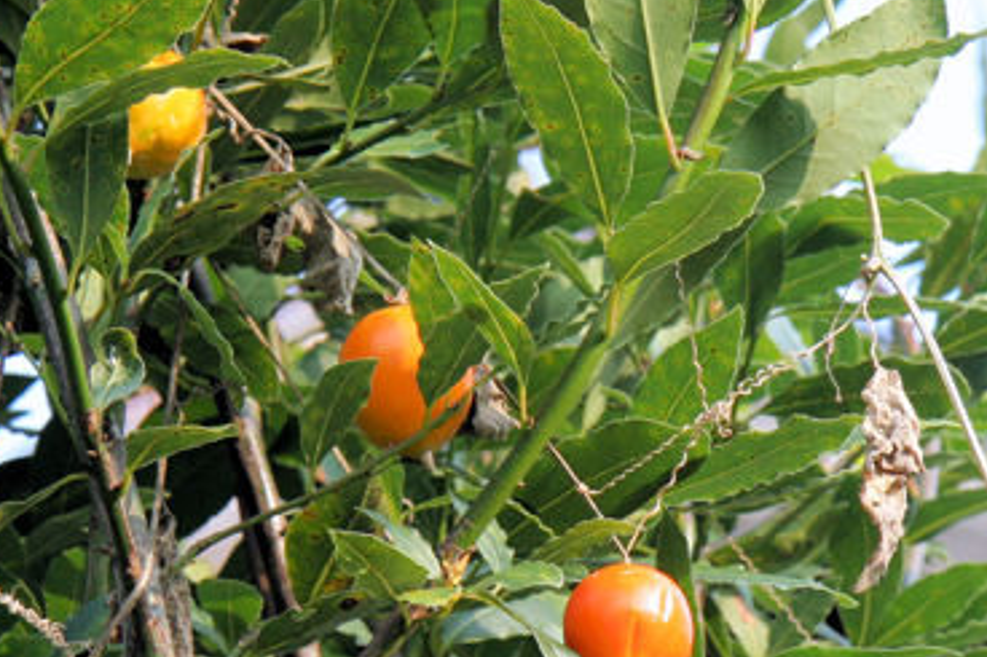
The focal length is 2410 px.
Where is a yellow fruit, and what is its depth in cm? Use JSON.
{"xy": [164, 124], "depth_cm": 87.5}
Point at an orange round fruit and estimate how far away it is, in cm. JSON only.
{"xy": [400, 382], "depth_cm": 89.4}
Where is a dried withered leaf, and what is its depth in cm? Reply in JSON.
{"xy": [889, 467], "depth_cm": 84.4}
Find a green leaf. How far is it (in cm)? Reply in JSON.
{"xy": [886, 57], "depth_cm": 85.9}
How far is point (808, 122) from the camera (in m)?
0.91
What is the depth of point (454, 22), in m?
0.92
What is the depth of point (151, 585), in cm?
85.9
